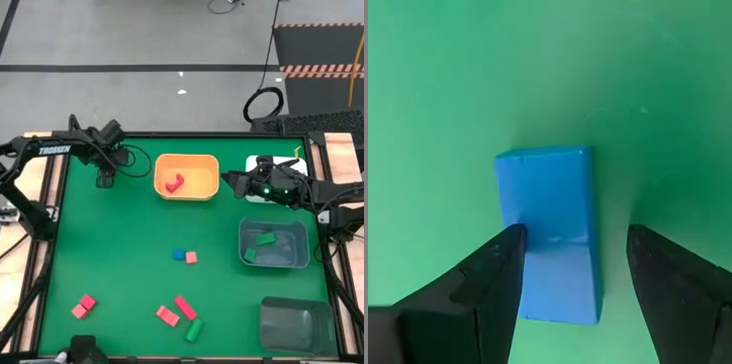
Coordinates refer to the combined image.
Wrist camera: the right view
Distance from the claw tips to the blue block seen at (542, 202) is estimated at 0.020 metres.
